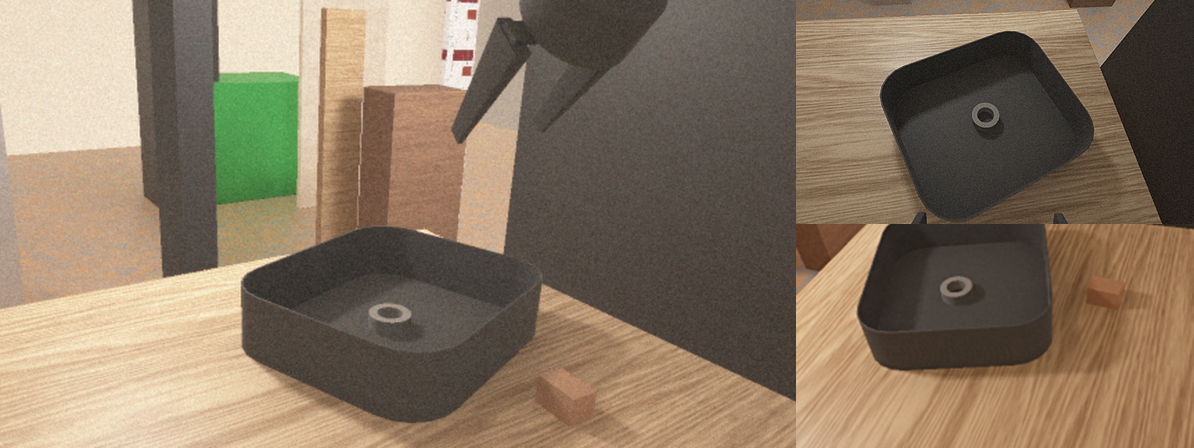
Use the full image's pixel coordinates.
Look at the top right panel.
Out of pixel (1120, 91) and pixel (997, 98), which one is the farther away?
Pixel (1120, 91).
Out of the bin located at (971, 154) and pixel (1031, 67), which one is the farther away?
Pixel (1031, 67).
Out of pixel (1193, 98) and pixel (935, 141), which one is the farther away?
Pixel (1193, 98).
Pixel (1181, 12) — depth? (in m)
~0.62 metres.
